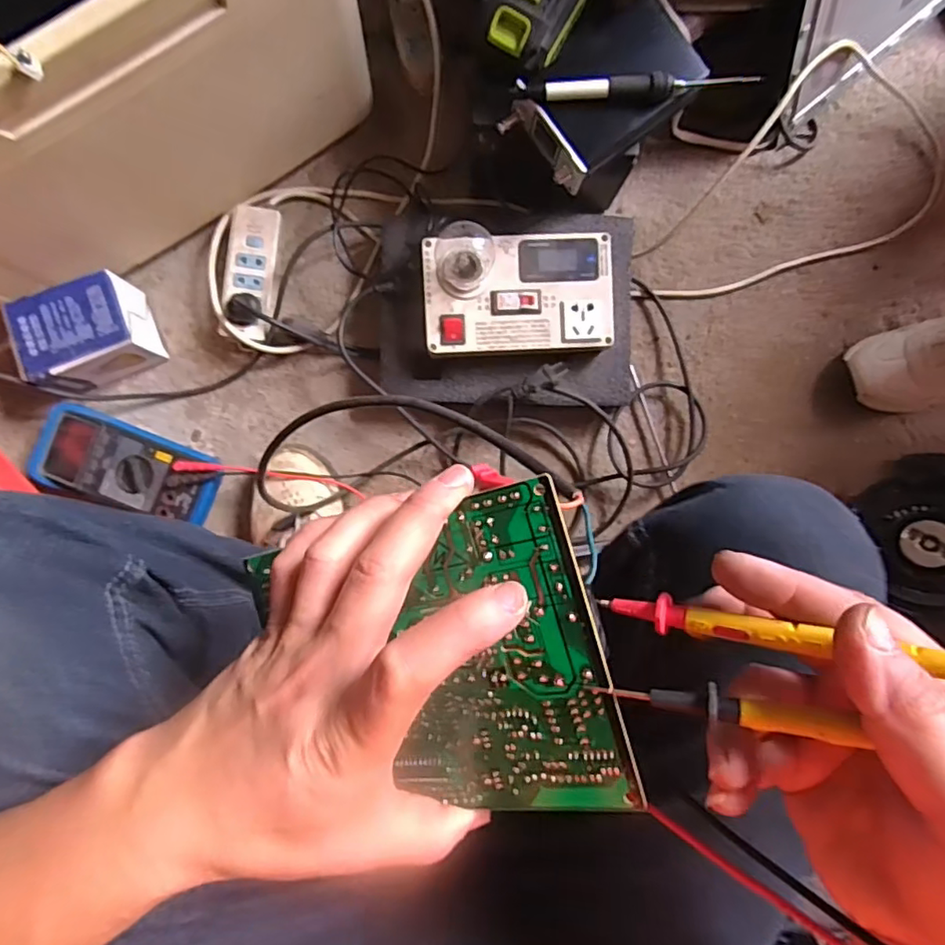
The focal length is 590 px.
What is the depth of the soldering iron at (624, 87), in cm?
54.3
